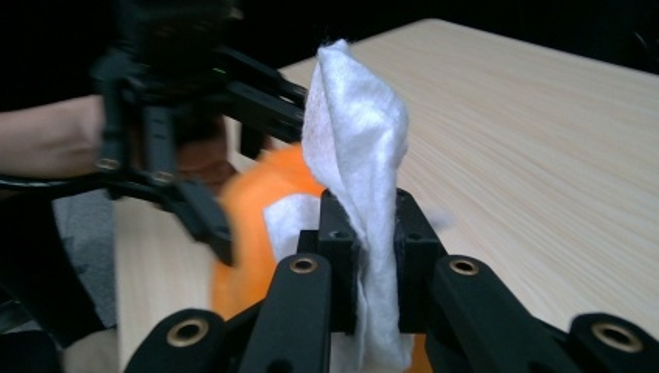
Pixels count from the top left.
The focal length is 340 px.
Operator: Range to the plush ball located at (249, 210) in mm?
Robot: ~112 millimeters.
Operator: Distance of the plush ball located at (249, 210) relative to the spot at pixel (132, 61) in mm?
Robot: ~122 millimeters.
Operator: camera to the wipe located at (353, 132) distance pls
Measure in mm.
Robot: ~84 millimeters.
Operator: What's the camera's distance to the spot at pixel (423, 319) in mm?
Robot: ~76 millimeters.
